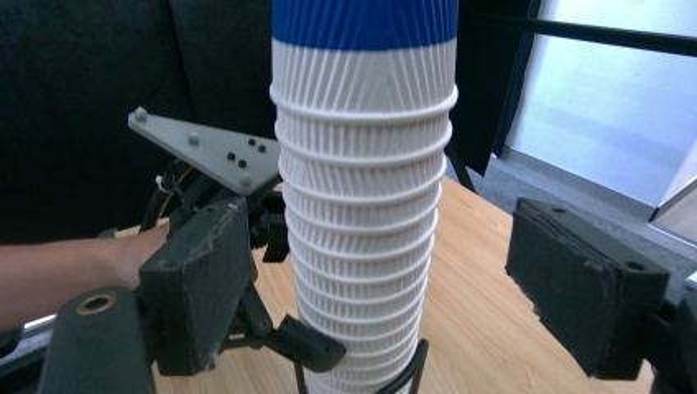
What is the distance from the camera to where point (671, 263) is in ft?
4.51

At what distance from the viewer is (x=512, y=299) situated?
0.43m

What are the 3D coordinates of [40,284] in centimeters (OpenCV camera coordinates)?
(-24.1, 6.9, 27.8)

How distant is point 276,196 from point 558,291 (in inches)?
7.93

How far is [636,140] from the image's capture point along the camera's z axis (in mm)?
1451

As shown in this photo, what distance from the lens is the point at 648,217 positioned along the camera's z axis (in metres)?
1.49

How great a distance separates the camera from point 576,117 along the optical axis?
1.62 metres

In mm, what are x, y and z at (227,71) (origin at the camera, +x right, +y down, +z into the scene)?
(-407, -424, 1206)

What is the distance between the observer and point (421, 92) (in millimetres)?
126

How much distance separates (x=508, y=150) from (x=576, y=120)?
0.39 m

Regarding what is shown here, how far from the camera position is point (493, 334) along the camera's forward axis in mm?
391

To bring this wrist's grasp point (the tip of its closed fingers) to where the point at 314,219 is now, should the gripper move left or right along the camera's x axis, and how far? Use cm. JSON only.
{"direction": "left", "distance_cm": 2.3}

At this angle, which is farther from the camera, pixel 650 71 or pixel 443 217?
pixel 650 71

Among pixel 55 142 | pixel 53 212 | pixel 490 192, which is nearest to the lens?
pixel 55 142

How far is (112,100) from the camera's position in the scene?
3.491 feet

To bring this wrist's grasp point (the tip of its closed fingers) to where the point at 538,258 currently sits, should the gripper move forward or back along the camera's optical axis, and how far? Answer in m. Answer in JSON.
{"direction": "back", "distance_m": 0.030}

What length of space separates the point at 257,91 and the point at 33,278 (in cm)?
109.9

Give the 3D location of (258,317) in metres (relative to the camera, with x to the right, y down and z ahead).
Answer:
(-0.048, 0.066, 0.193)

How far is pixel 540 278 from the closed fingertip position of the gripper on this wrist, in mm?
48

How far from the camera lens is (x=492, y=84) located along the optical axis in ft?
4.60

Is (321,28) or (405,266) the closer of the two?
(321,28)

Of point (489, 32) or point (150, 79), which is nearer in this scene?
point (150, 79)

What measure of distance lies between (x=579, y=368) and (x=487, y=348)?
0.289 ft

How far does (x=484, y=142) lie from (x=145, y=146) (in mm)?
1303

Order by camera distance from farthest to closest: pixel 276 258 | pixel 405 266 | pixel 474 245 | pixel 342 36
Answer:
pixel 474 245 > pixel 276 258 > pixel 405 266 > pixel 342 36

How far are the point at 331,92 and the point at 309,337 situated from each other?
0.432 feet

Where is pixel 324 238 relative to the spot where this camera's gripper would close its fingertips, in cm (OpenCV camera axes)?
(-1.9, 1.2, 4.7)
